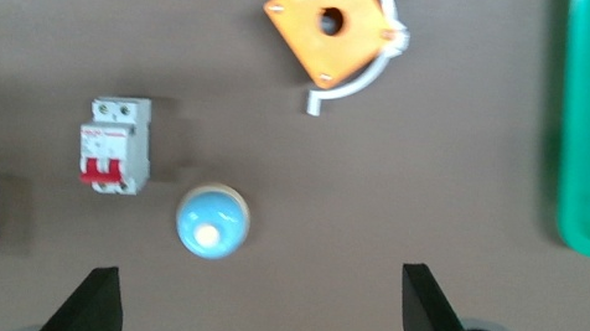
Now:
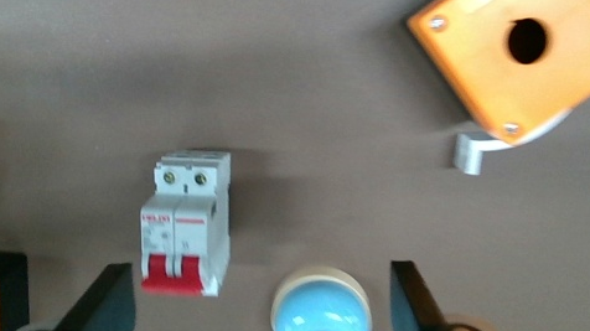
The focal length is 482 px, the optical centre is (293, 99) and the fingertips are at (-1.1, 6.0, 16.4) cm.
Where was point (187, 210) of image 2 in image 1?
[112, 127]
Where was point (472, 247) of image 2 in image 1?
[318, 169]
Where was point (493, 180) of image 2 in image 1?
[330, 120]
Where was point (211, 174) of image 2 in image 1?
[132, 107]
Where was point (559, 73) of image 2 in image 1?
[352, 42]
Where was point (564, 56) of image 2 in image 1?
[354, 32]
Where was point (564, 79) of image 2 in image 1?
[355, 46]
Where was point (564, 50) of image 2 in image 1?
[354, 28]
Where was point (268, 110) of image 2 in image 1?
[177, 70]
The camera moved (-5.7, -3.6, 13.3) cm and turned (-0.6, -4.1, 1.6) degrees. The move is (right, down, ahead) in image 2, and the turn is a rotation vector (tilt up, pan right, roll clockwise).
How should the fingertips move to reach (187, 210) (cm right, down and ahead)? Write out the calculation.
Match in image 1: (112, 127)
Lens distortion: small
With the camera's turn undone = (112, 127) rotated by (0.6, 4.1, -1.6) degrees = (151, 126)
Disparity in y = 126 - 210 = -84 px
Pixels from centre = 126 - 99 = 27 px
Depth = (focal length * move down - pixels from centre * move ahead) / disparity = (482 * (-3.6) - 27 * 13.3) / (-84) = (-1735.2 - 359.1) / (-84) = -2094.3 / (-84) = 24.9 cm
Right of the camera = (x - centre x) * depth / focal length = (187 - 293) * 24.9 / 482 = -5.5 cm
Down from the camera = (y - centre y) * depth / focal length = (210 - 99) * 24.9 / 482 = 5.7 cm
From the fingertips = (right, down, depth) - fingertips = (-5.5, 5.7, 24.9) - (-1.1, 6.0, 16.4) = (-4.4, -0.3, 8.5) cm
Would closing now pinch that exact spot? no
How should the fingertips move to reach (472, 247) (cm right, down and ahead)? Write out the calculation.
Match in image 1: (318, 169)
Lens distortion: small
With the camera's turn undone = (318, 169) rotated by (0.6, 4.1, -1.6) degrees = (355, 163)
Disparity in x = 355 - 472 = -117 px
Pixels from centre = 355 - 293 = 62 px
Depth = (focal length * move right - pixels from centre * move ahead) / disparity = (482 * (-5.7) - 62 * 13.3) / (-117) = (-2747.4 - 824.6) / (-117) = -3572 / (-117) = 30.5 cm
Right of the camera = (x - centre x) * depth / focal length = (472 - 293) * 30.5 / 482 = 11.3 cm
Down from the camera = (y - centre y) * depth / focal length = (247 - 99) * 30.5 / 482 = 9.4 cm
From the fingertips = (right, down, depth) - fingertips = (11.3, 9.4, 30.5) - (-1.1, 6.0, 16.4) = (12.4, 3.4, 14.1) cm
Would closing now pinch that exact spot? no
